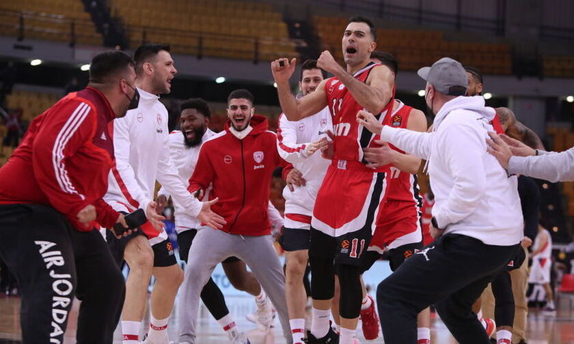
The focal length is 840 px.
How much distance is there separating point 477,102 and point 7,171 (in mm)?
2900

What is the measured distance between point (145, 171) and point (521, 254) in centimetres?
370

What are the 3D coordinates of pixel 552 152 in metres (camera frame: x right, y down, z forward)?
(1.70, -0.12, 5.37)

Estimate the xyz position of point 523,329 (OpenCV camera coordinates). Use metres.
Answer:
(2.51, 1.67, 8.91)

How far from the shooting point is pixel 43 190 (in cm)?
468

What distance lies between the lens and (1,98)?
22.2m

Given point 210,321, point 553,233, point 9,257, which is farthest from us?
point 553,233

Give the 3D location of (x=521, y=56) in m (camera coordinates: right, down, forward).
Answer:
(7.66, -3.77, 27.50)

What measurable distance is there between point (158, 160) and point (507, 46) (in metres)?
23.6

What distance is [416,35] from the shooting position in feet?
96.8

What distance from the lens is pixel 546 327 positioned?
12.0 m

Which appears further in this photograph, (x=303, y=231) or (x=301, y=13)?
(x=301, y=13)

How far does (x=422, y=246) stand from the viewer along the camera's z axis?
724cm

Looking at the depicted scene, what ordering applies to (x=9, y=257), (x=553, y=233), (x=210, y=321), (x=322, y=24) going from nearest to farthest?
1. (x=9, y=257)
2. (x=210, y=321)
3. (x=553, y=233)
4. (x=322, y=24)

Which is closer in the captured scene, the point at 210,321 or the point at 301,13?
the point at 210,321

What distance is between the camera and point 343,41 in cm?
673

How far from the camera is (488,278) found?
5398mm

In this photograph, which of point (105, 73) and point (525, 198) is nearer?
point (105, 73)

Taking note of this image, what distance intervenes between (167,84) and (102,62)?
6.91ft

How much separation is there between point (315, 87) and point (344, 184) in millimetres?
2109

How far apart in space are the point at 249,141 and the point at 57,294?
382 cm

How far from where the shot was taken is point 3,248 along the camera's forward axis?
476 centimetres

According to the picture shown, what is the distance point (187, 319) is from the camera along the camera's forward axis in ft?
24.8
